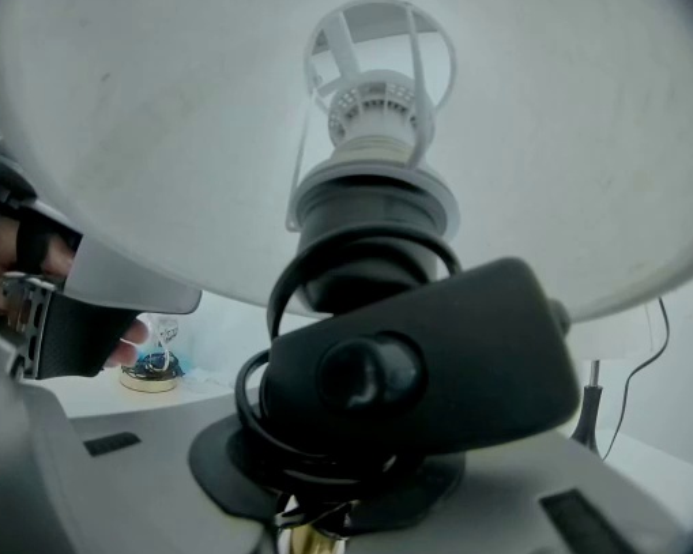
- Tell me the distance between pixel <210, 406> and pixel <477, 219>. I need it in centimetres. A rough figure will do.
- 73 centimetres or so.
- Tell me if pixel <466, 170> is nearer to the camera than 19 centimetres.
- No
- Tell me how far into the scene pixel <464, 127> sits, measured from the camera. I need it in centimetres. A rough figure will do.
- The camera is 49 centimetres from pixel <464, 127>.
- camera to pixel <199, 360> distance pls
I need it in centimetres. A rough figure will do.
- Looks like 53 centimetres.
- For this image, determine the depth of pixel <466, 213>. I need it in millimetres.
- 432 millimetres, roughly.
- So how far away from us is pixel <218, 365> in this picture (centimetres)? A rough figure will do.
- About 51 centimetres from the camera.
